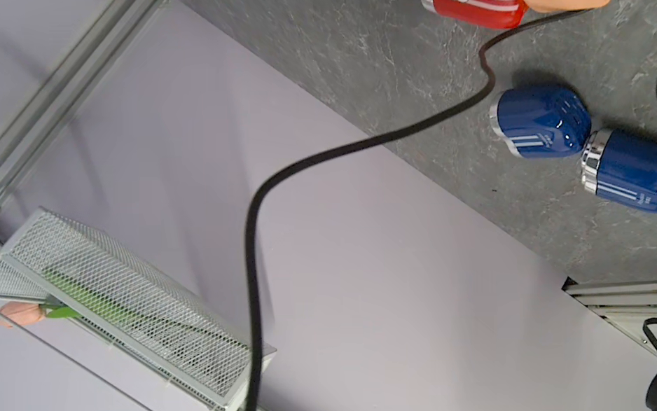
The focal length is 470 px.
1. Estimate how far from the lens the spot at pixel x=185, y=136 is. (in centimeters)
73.2
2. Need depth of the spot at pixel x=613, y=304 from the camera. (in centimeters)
58.6
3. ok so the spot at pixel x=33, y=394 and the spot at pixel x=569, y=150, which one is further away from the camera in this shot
spot at pixel x=33, y=394
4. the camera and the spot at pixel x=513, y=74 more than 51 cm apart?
No.
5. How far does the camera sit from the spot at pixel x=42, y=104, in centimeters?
71.6
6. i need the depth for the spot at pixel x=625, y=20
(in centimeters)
23.4
